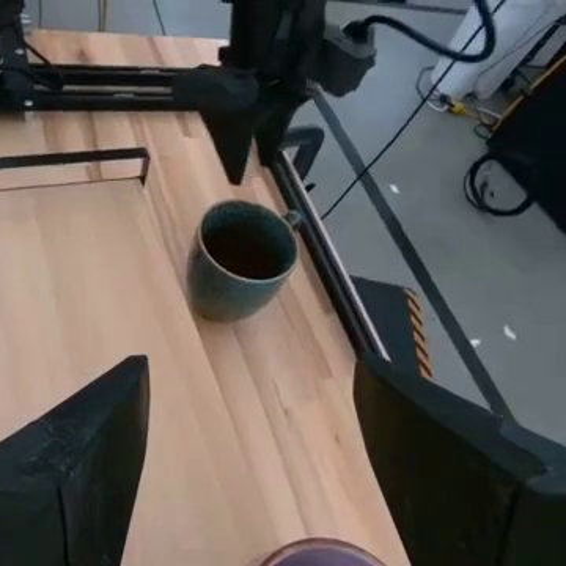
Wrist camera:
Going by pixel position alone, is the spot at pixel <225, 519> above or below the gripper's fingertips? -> below
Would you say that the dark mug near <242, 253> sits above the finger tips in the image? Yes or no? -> yes
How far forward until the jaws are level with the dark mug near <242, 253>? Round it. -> approximately 43 centimeters
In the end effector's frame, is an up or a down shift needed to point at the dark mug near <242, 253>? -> down
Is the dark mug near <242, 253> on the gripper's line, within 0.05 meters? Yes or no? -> no
